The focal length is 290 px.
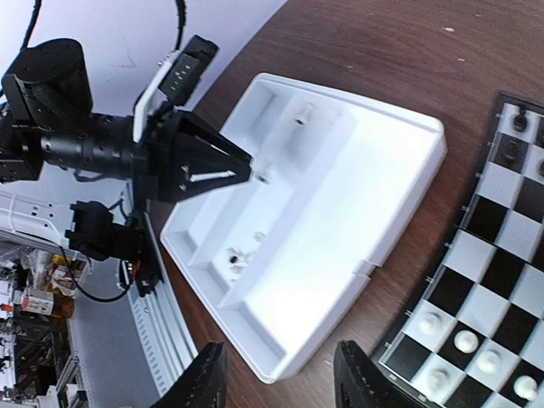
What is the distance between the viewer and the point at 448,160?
235 mm

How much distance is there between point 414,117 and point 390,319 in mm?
177

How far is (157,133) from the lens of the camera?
22.0 cm

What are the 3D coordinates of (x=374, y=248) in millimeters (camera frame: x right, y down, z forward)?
(78, 37, 218)

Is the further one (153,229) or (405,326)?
(153,229)

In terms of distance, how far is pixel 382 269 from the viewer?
24.5cm

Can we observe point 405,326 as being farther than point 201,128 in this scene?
No

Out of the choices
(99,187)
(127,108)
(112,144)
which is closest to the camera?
(112,144)

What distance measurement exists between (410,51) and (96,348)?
2.712ft

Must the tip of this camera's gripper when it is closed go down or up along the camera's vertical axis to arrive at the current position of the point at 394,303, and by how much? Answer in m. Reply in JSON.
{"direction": "down", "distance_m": 0.034}

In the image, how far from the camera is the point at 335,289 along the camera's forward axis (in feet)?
0.86

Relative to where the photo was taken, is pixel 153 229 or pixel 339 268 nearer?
pixel 339 268

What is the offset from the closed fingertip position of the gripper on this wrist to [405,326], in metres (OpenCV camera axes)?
(0.102, 0.046, 0.110)

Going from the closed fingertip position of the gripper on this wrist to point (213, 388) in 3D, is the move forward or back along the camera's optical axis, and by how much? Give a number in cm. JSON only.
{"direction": "back", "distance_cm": 1.7}

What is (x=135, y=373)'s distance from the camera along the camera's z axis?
0.41 m

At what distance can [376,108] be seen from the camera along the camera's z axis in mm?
252

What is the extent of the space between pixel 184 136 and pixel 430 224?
226 millimetres

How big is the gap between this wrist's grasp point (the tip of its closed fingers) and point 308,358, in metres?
0.19

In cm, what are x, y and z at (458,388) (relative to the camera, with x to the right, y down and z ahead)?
(13.9, 14.2, 15.6)

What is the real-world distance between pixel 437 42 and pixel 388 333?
0.32 metres

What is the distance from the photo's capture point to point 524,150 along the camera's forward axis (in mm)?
177

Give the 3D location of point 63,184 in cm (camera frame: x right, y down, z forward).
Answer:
(-51.0, -4.1, 56.2)

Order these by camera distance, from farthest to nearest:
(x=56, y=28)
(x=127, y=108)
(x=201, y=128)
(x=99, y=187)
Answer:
(x=99, y=187), (x=127, y=108), (x=56, y=28), (x=201, y=128)

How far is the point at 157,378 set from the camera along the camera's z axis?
37.3cm

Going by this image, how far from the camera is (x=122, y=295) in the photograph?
19.45 inches

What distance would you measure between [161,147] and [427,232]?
23.6 centimetres

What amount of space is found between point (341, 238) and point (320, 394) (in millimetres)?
158
